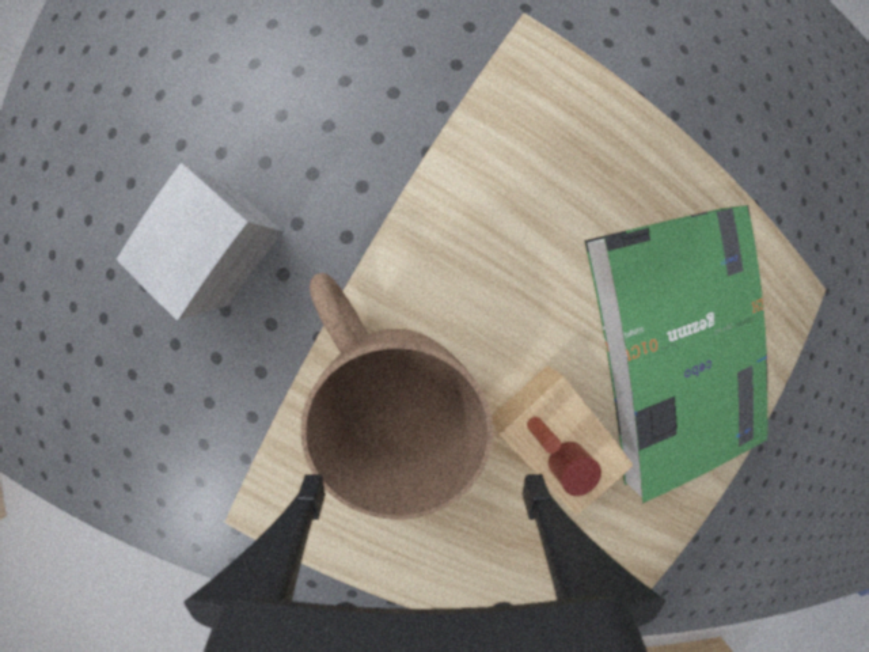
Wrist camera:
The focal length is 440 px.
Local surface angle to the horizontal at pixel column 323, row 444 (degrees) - 87°
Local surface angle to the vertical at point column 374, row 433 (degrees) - 90°
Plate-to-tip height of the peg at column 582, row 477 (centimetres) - 2.4 cm
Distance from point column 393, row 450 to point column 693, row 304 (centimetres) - 20.3 cm
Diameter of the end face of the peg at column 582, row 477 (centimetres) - 2.4 cm
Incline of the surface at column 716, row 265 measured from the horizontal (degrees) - 0°
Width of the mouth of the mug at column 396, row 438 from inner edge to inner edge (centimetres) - 8.0 cm
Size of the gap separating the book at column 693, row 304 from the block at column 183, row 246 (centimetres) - 17.8 cm
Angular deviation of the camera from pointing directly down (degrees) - 10°
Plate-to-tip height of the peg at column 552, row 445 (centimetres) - 3.0 cm
